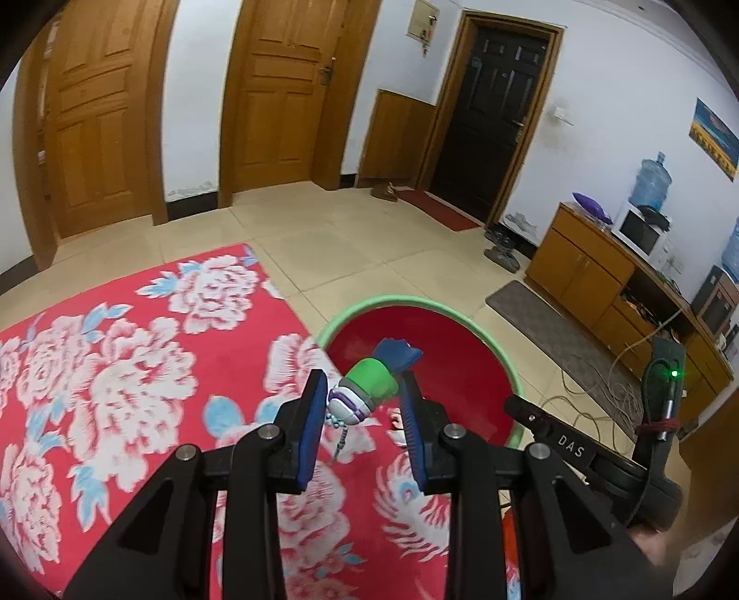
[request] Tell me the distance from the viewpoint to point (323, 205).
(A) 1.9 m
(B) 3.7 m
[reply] (A) 1.9 m
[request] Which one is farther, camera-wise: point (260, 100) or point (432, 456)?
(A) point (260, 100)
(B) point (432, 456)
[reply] (A) point (260, 100)
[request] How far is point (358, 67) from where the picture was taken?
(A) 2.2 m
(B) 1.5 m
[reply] (B) 1.5 m
